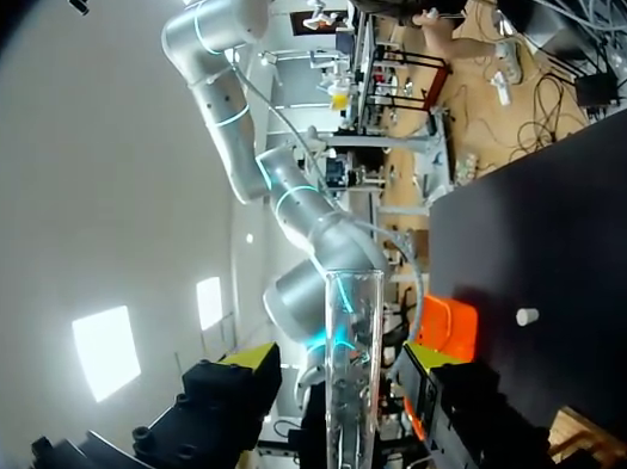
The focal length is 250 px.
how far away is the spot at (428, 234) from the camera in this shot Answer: 2.107 metres.
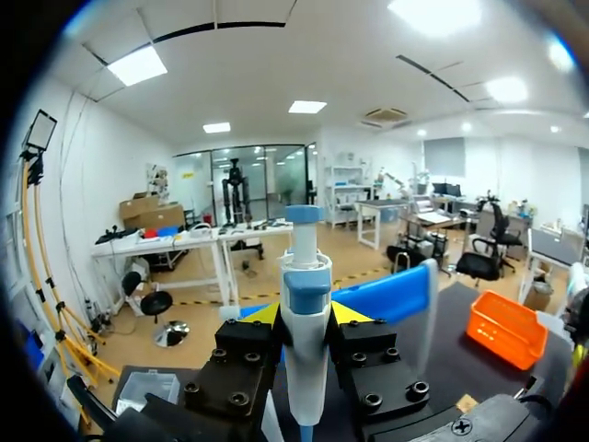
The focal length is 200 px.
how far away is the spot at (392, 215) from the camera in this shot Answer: 4.798 metres.
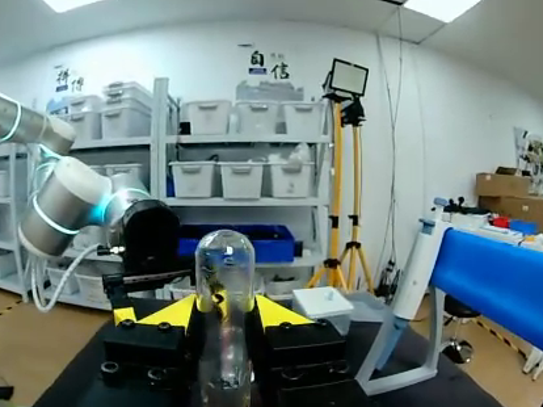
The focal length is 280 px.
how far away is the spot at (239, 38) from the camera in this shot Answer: 2.228 metres.
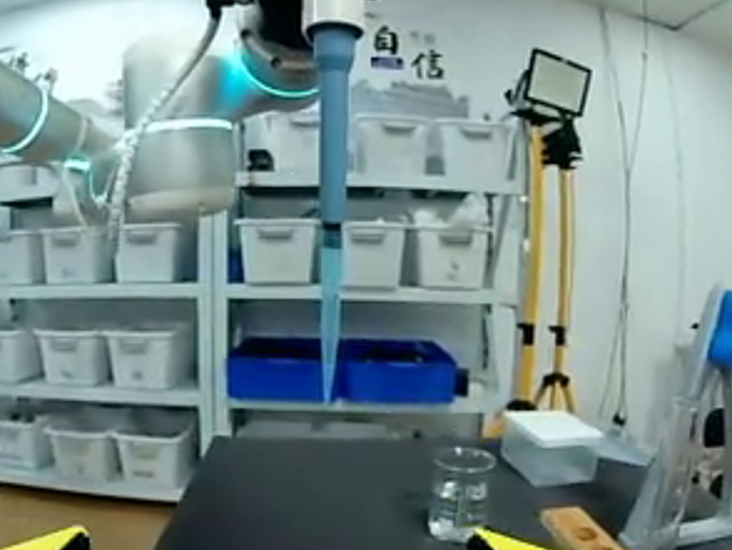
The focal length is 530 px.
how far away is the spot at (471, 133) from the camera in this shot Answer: 1.961 metres.
